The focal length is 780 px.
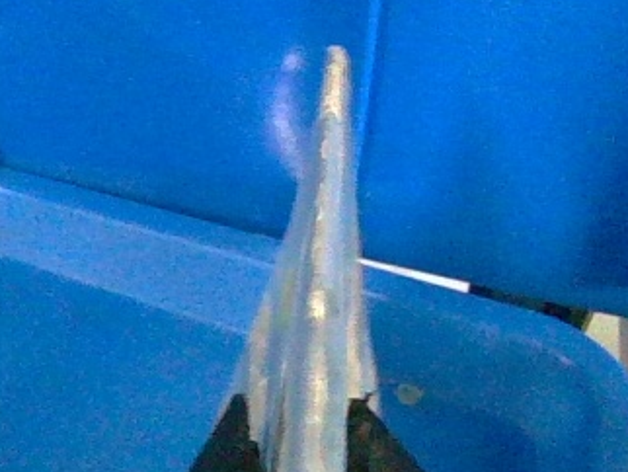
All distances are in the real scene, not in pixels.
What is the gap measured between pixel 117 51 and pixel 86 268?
0.087 meters

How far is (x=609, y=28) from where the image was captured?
0.718 ft

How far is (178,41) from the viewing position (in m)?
0.256

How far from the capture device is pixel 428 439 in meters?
0.254

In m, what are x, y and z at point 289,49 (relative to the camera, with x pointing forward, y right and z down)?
(0.246, -0.008, -0.058)

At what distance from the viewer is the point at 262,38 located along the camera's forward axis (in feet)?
0.809

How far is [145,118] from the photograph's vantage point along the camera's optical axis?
0.281m

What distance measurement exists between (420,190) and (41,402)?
14.7 centimetres

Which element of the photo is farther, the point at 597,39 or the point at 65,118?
the point at 65,118

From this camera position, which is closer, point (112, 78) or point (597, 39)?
point (597, 39)

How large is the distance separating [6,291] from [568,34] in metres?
0.217

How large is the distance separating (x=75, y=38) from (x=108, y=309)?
10.1 cm

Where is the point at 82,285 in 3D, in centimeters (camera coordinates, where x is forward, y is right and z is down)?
(30.1, -9.1, 2.0)

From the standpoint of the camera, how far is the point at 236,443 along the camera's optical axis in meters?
0.084

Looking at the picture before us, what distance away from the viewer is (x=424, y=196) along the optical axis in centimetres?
26.8

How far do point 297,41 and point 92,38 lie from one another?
75 mm

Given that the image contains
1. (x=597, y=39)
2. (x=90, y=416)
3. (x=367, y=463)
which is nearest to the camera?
(x=367, y=463)

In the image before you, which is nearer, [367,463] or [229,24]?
[367,463]

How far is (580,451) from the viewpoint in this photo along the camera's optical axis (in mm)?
232

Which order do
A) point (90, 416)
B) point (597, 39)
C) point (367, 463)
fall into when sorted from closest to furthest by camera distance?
point (367, 463), point (597, 39), point (90, 416)

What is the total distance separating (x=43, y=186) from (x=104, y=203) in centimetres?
2.9

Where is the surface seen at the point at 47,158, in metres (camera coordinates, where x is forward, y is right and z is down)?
(0.307, -0.108, -0.031)

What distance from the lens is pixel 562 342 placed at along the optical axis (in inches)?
9.95
